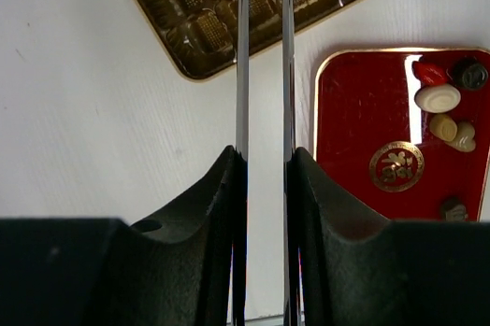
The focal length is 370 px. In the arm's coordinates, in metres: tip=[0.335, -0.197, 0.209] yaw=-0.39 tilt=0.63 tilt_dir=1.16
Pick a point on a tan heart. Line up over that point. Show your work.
Tan heart: at (463, 142)
Going straight down, the gripper lands at: (264, 78)
Gap right in the picture: about 0.188 m
Gap up in the picture: about -0.059 m
Picture right, in the arm's axes = (cos(yaw), sin(yaw)) = (cos(-0.39), sin(-0.39)) = (0.925, -0.380)
Picture up, in the arm's axes = (-sin(yaw), cos(yaw)) = (0.380, 0.925)
Move = gap right * picture right + gap up * picture up = 0.188 * (0.925, -0.380) + (-0.059) * (0.380, 0.925) = (0.151, -0.126) m
Goal = tip + move = (0.335, -0.197) + (0.151, -0.126) = (0.486, -0.323) m
Distance to move = sqrt(0.151^2 + (-0.126)^2) = 0.197 m
Already lined up (within 0.02 m)? 0.197 >= 0.02, so no
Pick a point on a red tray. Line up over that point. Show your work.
Red tray: at (369, 119)
Going straight down, the gripper lands at: (264, 78)
Gap right in the picture: about 0.099 m
Gap up in the picture: about -0.038 m
Picture right, in the arm's axes = (cos(yaw), sin(yaw)) = (cos(-0.39), sin(-0.39)) = (0.925, -0.380)
Picture up, in the arm's axes = (-sin(yaw), cos(yaw)) = (0.380, 0.925)
Move = gap right * picture right + gap up * picture up = 0.099 * (0.925, -0.380) + (-0.038) * (0.380, 0.925) = (0.077, -0.073) m
Goal = tip + move = (0.335, -0.197) + (0.077, -0.073) = (0.412, -0.270) m
Distance to move = sqrt(0.077^2 + (-0.073)^2) = 0.106 m
Already lined up (within 0.02 m)? 0.106 >= 0.02, so no
